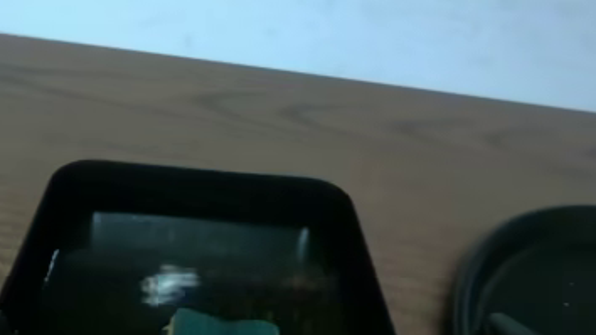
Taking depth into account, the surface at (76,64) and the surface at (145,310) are 33.4 cm apart.
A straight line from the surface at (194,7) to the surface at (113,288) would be 35.4 cm long.
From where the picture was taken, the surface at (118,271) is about 31.6 cm away.
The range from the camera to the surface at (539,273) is 38.7 cm.
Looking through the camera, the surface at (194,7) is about 56.6 cm away.
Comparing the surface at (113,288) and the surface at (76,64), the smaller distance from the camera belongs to the surface at (113,288).
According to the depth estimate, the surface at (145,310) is 29.7 cm from the camera.
